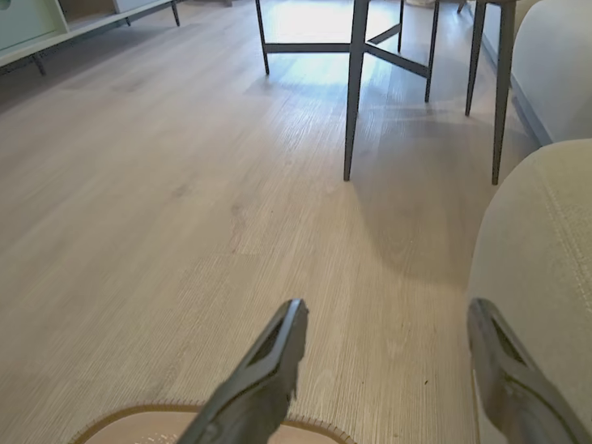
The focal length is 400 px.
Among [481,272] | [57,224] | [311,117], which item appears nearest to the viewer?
[481,272]

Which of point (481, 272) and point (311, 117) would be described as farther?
point (311, 117)

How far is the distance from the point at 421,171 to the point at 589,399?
35.69 inches

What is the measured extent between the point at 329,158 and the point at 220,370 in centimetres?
70.3

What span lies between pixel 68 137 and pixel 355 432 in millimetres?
1348

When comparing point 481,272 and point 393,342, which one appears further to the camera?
point 393,342

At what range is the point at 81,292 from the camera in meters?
0.834

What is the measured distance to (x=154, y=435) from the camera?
43.3 centimetres

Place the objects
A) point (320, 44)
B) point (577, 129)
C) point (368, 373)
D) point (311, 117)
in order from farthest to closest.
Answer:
point (320, 44) > point (311, 117) > point (577, 129) > point (368, 373)

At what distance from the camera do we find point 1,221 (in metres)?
1.082

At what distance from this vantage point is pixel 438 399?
0.531m

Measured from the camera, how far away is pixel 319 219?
3.067 ft

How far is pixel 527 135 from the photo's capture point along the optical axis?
116.6 cm

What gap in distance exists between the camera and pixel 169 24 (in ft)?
9.345

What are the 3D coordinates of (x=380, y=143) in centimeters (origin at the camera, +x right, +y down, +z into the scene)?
(25.7, -24.0, 121.4)

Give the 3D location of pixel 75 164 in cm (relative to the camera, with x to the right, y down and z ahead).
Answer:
(-60.8, -15.8, 128.6)

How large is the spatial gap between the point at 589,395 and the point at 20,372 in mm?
784

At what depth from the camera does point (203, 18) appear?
2.991 m

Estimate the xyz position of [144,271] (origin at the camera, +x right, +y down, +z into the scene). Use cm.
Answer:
(-29.1, 9.9, 86.2)

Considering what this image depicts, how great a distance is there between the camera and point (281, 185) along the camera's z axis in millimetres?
1071

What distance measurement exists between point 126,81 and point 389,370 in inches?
69.78

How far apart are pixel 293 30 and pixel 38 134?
158.3 cm

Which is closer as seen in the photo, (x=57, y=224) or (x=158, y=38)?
(x=57, y=224)
